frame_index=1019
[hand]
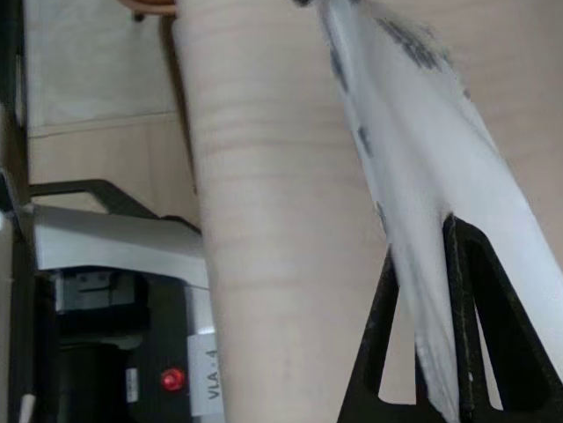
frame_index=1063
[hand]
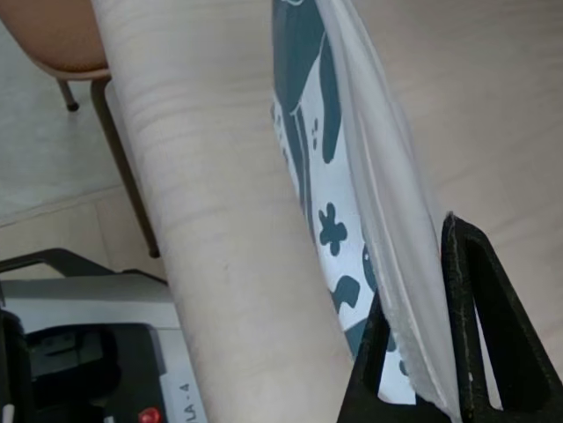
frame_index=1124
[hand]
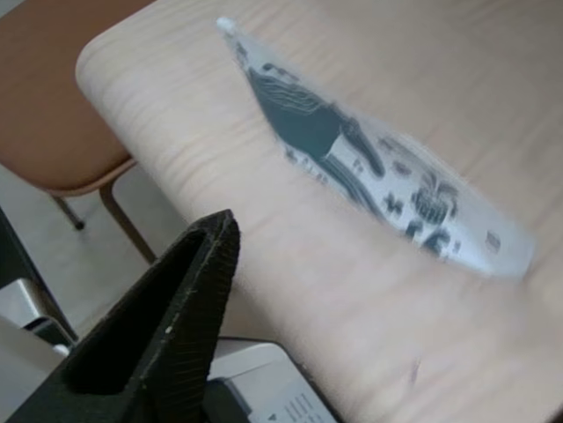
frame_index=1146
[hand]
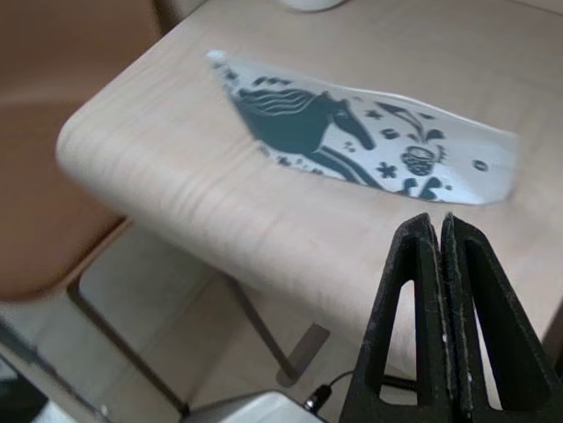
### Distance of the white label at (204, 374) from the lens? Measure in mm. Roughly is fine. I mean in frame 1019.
772

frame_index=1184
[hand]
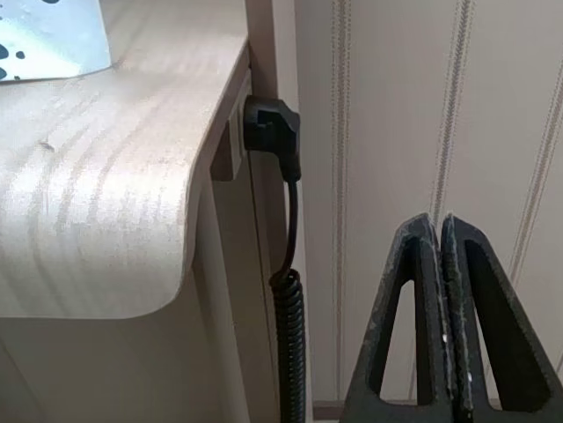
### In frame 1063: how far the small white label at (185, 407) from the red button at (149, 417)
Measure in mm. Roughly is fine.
47

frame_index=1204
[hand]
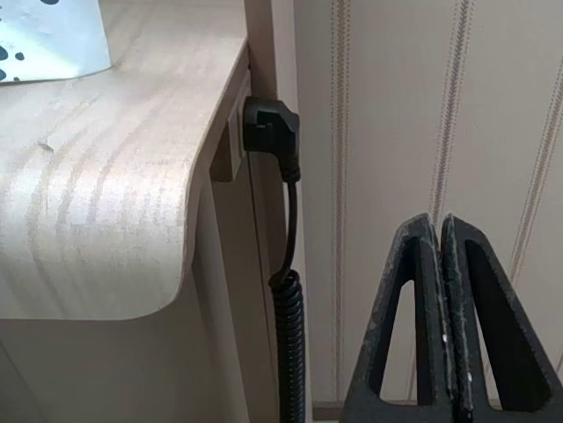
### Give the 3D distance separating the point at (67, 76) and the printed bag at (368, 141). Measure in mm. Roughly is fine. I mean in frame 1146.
859

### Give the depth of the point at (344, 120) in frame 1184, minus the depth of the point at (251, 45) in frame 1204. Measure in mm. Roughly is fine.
195

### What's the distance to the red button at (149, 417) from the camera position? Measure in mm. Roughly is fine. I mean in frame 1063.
795

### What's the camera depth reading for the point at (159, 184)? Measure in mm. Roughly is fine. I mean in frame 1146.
515

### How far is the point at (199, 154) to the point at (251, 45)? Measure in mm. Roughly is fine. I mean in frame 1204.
140

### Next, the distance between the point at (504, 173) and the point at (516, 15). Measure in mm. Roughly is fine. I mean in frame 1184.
170

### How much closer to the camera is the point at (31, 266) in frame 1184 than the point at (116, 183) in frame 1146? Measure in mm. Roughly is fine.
275

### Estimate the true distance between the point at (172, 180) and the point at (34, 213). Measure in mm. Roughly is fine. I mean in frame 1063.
1111

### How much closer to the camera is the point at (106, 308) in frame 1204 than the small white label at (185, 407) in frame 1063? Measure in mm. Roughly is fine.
517

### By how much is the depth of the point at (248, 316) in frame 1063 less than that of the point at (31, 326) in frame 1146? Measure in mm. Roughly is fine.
1279

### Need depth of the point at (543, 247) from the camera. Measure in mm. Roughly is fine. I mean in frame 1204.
644

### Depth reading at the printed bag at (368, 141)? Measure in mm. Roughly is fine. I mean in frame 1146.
396

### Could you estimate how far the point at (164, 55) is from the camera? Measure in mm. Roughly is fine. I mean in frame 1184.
370

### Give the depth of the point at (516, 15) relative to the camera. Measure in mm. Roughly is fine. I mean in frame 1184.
490

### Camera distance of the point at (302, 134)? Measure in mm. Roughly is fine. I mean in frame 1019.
282

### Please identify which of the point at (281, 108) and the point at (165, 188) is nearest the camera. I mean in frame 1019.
point at (281, 108)

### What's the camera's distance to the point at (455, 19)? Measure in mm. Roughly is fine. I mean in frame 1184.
504

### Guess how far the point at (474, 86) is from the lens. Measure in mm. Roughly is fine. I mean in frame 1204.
538

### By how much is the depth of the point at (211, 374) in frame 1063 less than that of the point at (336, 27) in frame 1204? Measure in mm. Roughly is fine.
260

